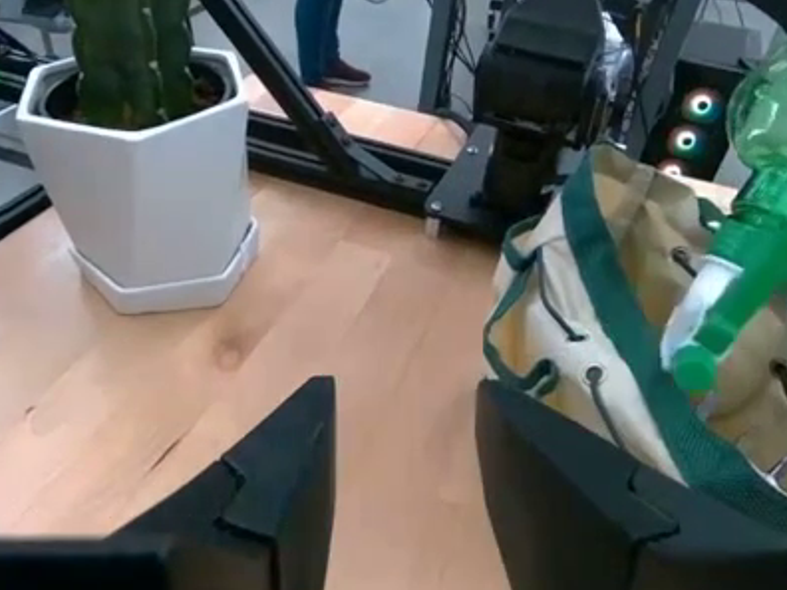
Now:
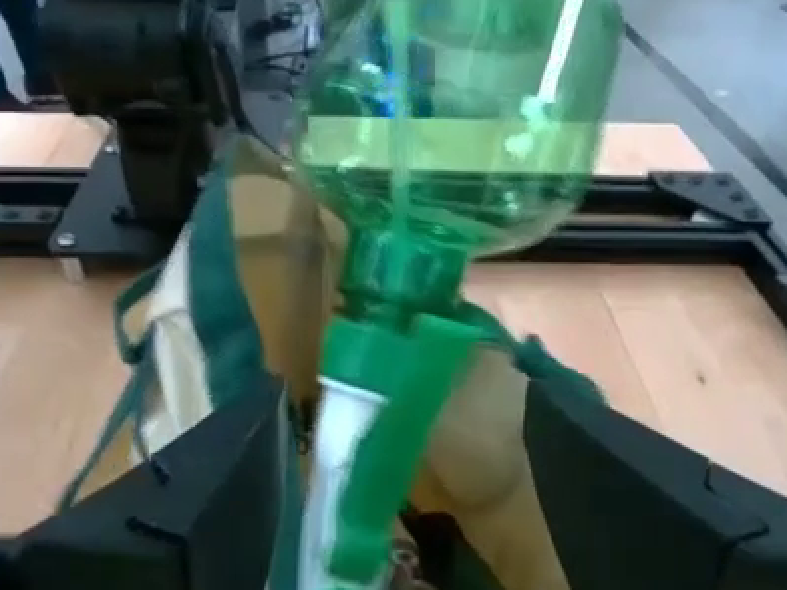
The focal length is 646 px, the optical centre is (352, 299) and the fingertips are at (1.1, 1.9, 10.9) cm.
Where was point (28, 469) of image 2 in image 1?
[395, 341]
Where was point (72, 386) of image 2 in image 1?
[424, 300]
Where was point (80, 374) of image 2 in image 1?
[429, 294]
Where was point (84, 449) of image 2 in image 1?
[431, 341]
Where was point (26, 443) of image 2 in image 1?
[393, 327]
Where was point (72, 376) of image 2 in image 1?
[424, 294]
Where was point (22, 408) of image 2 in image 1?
[391, 305]
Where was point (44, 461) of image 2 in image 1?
[406, 339]
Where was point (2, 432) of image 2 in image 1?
[378, 317]
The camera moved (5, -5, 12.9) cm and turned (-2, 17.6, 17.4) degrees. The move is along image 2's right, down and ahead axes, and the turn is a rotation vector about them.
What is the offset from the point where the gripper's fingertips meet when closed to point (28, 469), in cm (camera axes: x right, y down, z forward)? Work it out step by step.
In image 1: (395, 341)
Lens distortion: small
With the camera's turn undone = (395, 341) rotated by (2, -17.6, -17.4) degrees = (204, 335)
Disparity in x = 204 - 28 = 176 px
Pixels from centre = 204 - 352 = -148 px
Depth = (focal length * move right - pixels from centre * move ahead) / disparity = (646 * 5 - (-148) * 12.9) / 176 = (3230 - (-1909.2)) / 176 = 5139.2 / 176 = 29.2 cm
Right of the camera ≈ -14.8 cm
Down from the camera ≈ 7.8 cm
Offset = (right, down, depth) - fingertips = (-14.8, 7.8, 29.2) - (1.1, 1.9, 10.9) = (-15.9, 5.9, 18.3) cm
Between the fingers? no
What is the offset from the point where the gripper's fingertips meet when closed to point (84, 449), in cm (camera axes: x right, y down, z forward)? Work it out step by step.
In image 1: (431, 341)
Lens distortion: small
With the camera's turn undone = (431, 341) rotated by (2, -17.6, -17.4) degrees = (240, 323)
Disparity in x = 240 - 84 = 156 px
Pixels from centre = 240 - 352 = -112 px
Depth = (focal length * move right - pixels from centre * move ahead) / disparity = (646 * 5 - (-112) * 12.9) / 156 = (3230 - (-1444.8)) / 156 = 4674.8 / 156 = 30.0 cm
Right of the camera = (x - centre x) * depth / focal length = (84 - 352) * 30.0 / 646 = -12.4 cm
Down from the camera = (y - centre y) * depth / focal length = (449 - 299) * 30.0 / 646 = 7.0 cm
Offset = (right, down, depth) - fingertips = (-12.4, 7.0, 30.0) - (1.1, 1.9, 10.9) = (-13.5, 5.1, 19.1) cm
Between the fingers? no
